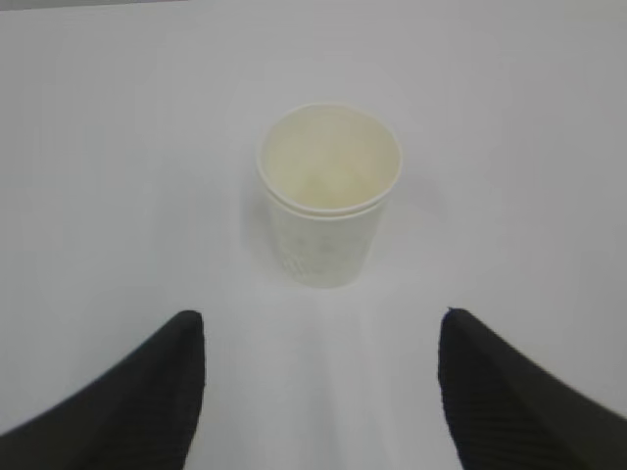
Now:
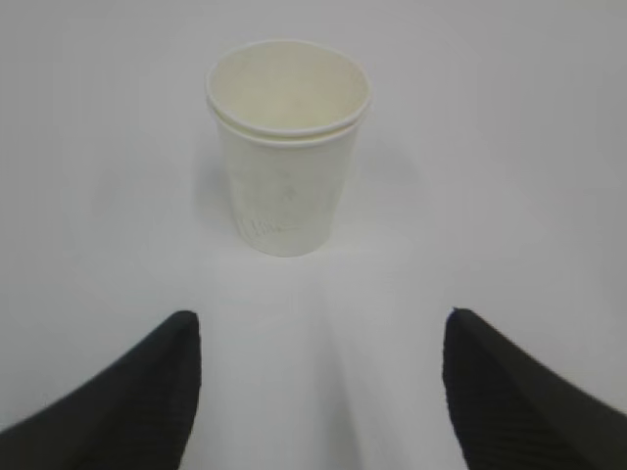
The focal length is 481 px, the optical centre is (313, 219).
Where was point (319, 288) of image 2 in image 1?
[350, 319]
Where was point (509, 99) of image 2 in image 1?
[542, 119]
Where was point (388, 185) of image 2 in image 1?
[417, 216]
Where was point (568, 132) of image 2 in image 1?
[597, 158]
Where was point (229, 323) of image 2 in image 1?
[273, 351]
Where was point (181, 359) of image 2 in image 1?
on the gripper
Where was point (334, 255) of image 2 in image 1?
[364, 287]
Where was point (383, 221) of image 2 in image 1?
[410, 254]
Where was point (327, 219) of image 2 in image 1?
[359, 259]
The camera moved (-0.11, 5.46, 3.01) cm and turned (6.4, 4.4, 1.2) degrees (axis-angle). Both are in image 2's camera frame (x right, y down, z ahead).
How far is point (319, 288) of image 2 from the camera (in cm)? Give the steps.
Match in image 1: (350, 319)
Lens distortion: small
With the camera's turn undone = (350, 319) rotated by (-6.4, -4.4, -1.2) degrees = (316, 376)
Disparity in y = 376 - 288 = 88 px
Pixels from centre = 376 - 219 = 157 px
Depth = (focal length * move down - pixels from centre * move ahead) / disparity = (481 * 5.46 - 157 * 3.01) / 88 = (2626.26 - 472.57) / 88 = 2153.69 / 88 = 24.5 cm
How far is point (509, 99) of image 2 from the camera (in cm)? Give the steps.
Match in image 1: (542, 119)
Lens distortion: small
With the camera's turn undone = (542, 119) rotated by (-6.4, -4.4, -1.2) degrees = (493, 172)
Disparity in y = 172 - 99 = 73 px
Pixels from centre = 172 - 219 = -47 px
Depth = (focal length * move down - pixels from centre * move ahead) / disparity = (481 * 5.46 - (-47) * 3.01) / 73 = (2626.26 - (-141.47)) / 73 = 2767.73 / 73 = 37.9 cm
